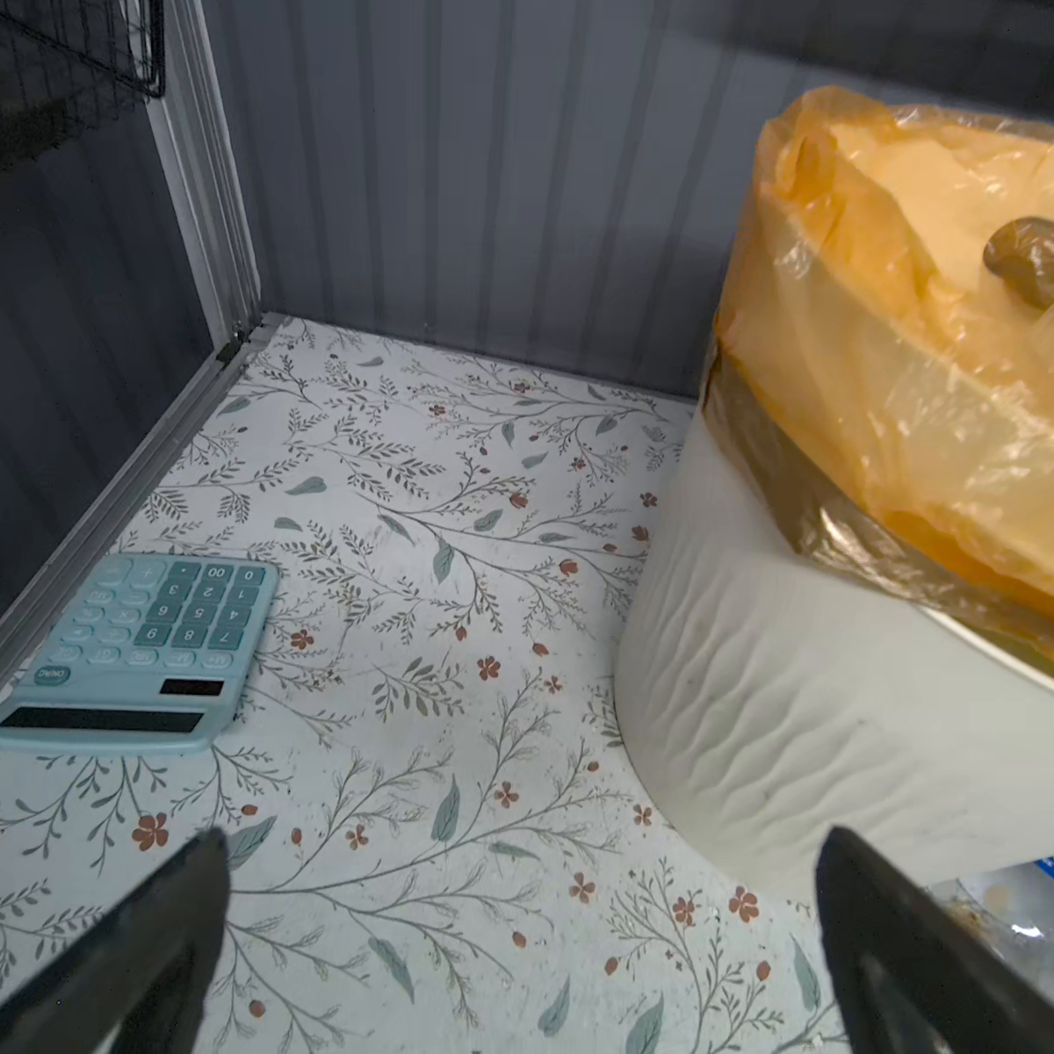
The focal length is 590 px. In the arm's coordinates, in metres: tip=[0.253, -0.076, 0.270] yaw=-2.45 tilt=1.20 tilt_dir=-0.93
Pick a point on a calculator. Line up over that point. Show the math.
Calculator: pixel (141, 664)
Where the gripper would land: (448, 1026)
Offset right in the picture ≈ -0.194 m
Offset up in the picture ≈ 0.158 m
Picture right, in the arm's axes = (cos(yaw), sin(yaw)) = (cos(-2.45), sin(-2.45)) = (-0.770, -0.638)
Picture up, in the arm's axes = (-sin(yaw), cos(yaw)) = (0.638, -0.770)
Move = offset right * picture right + offset up * picture up = -0.194 * (-0.770, -0.638) + 0.158 * (0.638, -0.770) = (0.250, 0.002) m
Goal = tip + move = (0.253, -0.076) + (0.250, 0.002) = (0.503, -0.074) m
Distance to move = sqrt(0.250^2 + 0.002^2) = 0.250 m
Already lined up (within 0.02 m)? 0.250 >= 0.02, so no
